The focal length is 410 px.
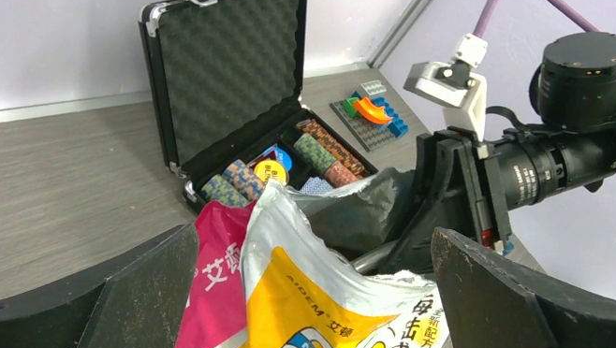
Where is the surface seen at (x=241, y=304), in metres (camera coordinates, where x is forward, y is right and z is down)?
(0.285, -0.047, 0.093)

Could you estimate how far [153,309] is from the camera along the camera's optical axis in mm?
110

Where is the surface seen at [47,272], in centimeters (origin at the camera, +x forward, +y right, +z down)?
(42.6, -27.3, 10.4)

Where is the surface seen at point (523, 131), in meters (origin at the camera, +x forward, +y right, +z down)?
(0.314, 0.171, -0.034)

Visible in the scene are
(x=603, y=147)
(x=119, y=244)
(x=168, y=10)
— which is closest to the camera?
(x=603, y=147)

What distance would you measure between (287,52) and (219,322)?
482 mm

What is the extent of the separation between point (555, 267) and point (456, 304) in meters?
0.916

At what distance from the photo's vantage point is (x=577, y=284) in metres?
0.845

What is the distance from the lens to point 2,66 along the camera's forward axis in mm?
477

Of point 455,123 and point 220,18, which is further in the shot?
point 220,18

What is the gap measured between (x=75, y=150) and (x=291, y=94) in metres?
0.349

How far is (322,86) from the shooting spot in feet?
2.825

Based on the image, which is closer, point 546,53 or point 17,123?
point 546,53

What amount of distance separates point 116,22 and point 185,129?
0.162m

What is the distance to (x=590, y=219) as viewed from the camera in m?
0.796

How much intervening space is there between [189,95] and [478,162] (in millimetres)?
352

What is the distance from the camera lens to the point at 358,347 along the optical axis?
259 millimetres

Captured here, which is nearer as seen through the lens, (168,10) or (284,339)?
(284,339)

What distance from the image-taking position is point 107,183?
51.5 centimetres

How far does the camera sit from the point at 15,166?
0.476m

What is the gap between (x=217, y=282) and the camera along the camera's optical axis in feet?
1.000

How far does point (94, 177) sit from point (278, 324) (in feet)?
1.183

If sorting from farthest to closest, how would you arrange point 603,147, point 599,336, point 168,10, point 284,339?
point 168,10 > point 603,147 > point 284,339 > point 599,336
